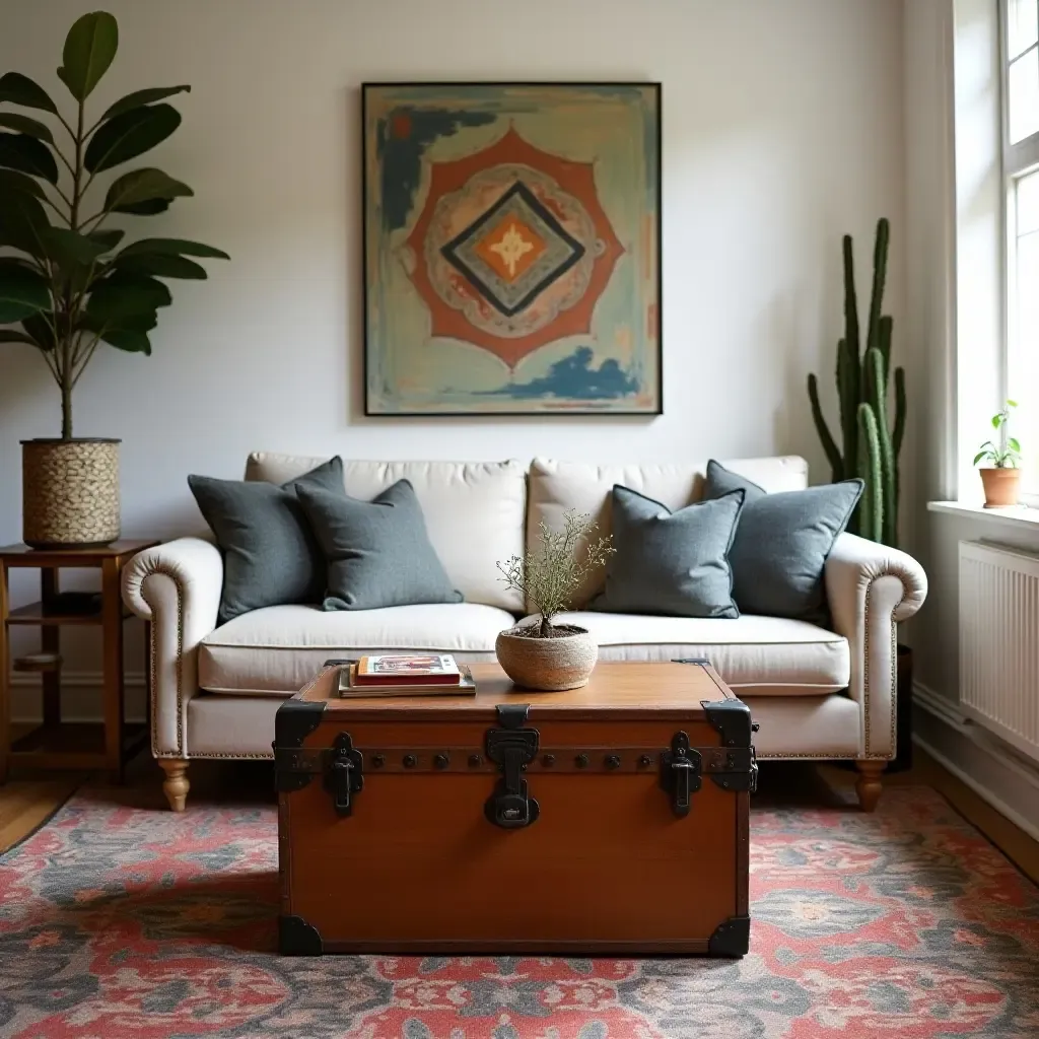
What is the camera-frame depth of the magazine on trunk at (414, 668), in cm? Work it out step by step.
Edges: (354, 669), (459, 669)
Physical size across the line of sight ~ 21.9 cm
Size in the image = 459 - 354 = 105 px
Focal length ~ 1170 px
Distance from the camera = focal length * physical size / size in the image = 1170 * 21.9 / 105 = 244.0 cm
